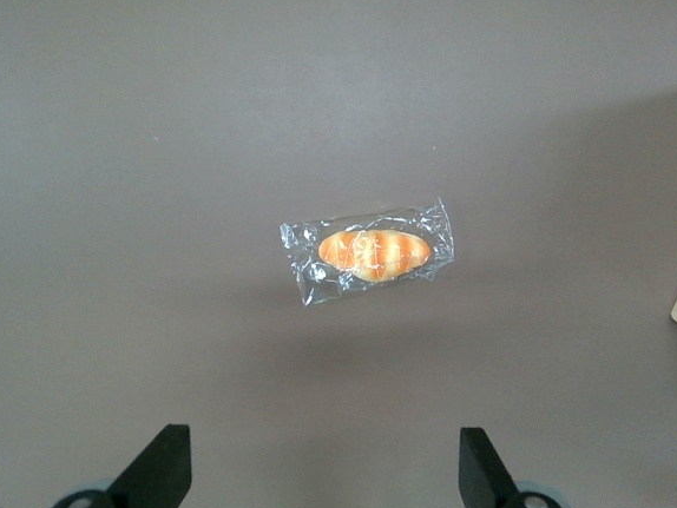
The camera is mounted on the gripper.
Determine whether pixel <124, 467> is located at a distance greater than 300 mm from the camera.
Yep

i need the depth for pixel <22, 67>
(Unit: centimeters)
Approx. 54.3 cm

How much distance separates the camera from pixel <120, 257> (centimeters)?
Approx. 57.9 cm

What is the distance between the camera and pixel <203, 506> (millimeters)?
Approx. 635 mm

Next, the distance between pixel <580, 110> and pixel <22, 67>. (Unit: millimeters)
Approx. 649 mm

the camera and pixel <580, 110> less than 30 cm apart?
Nope

